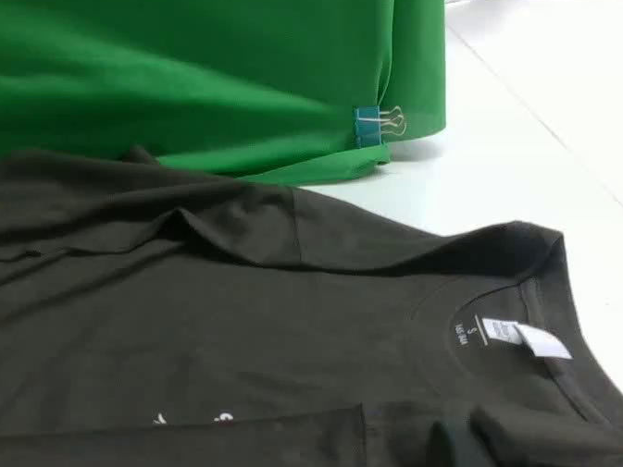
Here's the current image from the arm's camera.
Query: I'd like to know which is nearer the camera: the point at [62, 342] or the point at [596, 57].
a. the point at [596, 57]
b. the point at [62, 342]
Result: b. the point at [62, 342]
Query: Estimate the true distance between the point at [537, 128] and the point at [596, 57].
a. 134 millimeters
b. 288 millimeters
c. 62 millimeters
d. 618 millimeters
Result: b. 288 millimeters
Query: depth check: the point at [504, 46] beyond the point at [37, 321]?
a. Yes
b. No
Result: a. Yes
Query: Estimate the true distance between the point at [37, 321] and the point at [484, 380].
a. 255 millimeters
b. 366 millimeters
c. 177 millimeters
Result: a. 255 millimeters
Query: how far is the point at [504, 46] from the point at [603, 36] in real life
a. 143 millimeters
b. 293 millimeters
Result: a. 143 millimeters
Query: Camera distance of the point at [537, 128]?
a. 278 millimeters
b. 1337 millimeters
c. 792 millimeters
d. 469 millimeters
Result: c. 792 millimeters
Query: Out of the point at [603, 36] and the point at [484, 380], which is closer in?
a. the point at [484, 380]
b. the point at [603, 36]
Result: a. the point at [484, 380]
